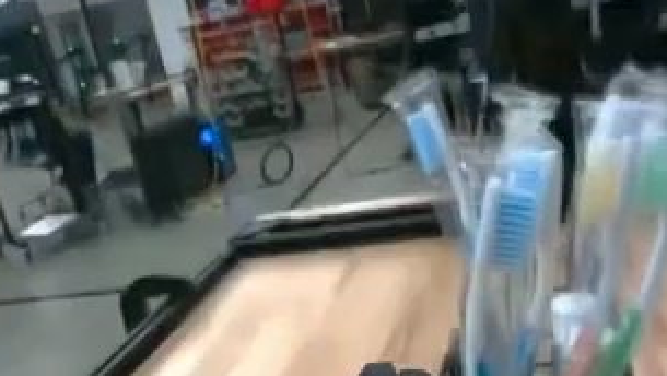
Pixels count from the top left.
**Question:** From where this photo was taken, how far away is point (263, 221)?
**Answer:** 96.3 cm

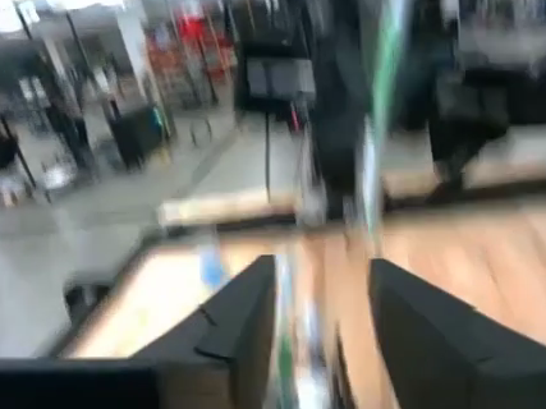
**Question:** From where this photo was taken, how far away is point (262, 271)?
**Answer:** 9.6 cm

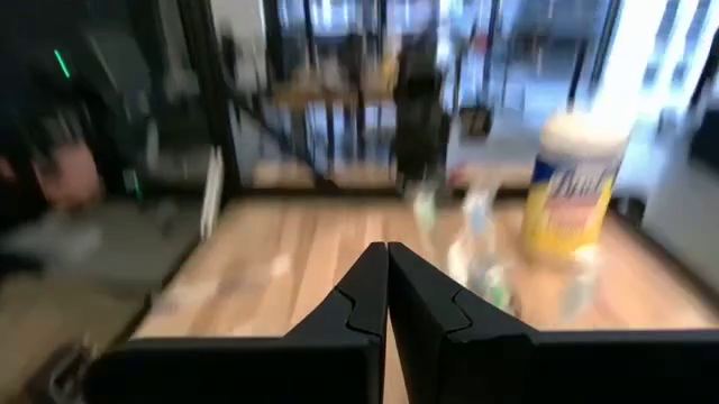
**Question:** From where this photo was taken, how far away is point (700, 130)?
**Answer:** 280.5 cm

